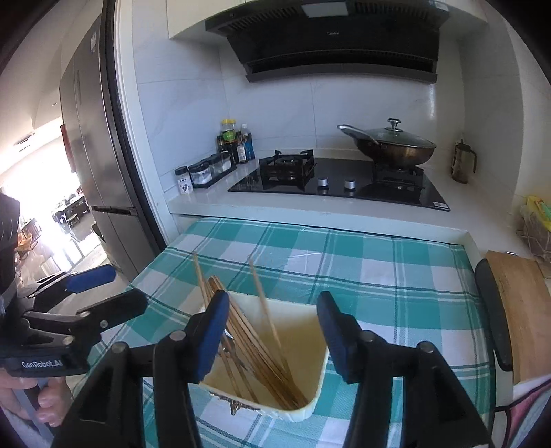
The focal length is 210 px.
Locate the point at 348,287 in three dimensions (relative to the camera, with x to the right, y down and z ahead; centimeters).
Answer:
(15.2, 9.7, 39.3)

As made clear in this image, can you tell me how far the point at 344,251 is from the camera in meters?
0.479

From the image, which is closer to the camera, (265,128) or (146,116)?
(146,116)

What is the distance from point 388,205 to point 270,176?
451 mm

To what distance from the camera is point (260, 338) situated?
26.0 centimetres

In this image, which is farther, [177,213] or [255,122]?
[255,122]

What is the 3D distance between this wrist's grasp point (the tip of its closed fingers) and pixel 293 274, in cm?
32.5

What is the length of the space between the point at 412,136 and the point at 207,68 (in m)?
0.981

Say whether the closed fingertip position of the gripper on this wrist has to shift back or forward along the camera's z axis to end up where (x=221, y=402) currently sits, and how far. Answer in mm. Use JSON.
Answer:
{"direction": "forward", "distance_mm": 111}

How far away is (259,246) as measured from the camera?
1.774ft

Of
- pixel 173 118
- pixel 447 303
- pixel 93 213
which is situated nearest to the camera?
pixel 447 303

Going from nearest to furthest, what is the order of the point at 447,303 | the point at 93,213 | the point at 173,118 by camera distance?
1. the point at 447,303
2. the point at 173,118
3. the point at 93,213

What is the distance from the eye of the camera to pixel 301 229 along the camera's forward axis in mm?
569

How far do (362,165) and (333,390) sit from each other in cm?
83.6

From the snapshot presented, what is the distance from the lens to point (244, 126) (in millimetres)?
994

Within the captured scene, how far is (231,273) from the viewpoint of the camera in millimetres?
474

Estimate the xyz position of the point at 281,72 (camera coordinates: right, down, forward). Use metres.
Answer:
(0.043, -0.741, 0.733)

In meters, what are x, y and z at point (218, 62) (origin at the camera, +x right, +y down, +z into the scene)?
(-0.291, -0.958, 0.827)

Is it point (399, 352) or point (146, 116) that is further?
point (146, 116)

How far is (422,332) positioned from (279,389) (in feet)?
0.855

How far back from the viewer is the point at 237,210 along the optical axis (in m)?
0.648

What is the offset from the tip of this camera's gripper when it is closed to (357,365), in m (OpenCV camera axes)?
(0.033, 0.015, -0.060)

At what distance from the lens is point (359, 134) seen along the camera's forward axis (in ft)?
1.474

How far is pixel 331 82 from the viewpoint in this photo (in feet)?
2.504

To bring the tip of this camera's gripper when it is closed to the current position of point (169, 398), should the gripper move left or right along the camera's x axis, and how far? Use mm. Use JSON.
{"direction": "left", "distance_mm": 34}

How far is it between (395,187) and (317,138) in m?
0.521

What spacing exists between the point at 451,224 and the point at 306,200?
431 mm
